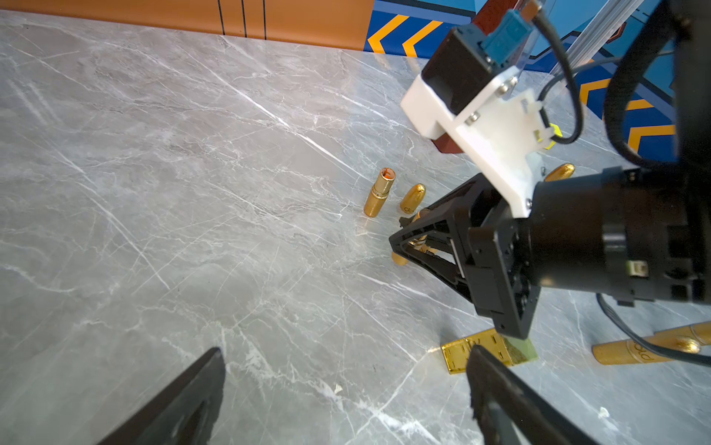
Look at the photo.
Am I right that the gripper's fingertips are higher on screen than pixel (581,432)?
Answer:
Yes.
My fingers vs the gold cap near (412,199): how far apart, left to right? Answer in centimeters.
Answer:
7.4 cm right.
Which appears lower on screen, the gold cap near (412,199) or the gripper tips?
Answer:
The gripper tips.
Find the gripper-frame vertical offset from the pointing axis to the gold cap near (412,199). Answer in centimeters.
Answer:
2.4 cm down.
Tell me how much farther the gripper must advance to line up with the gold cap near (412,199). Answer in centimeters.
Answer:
About 20.2 cm.
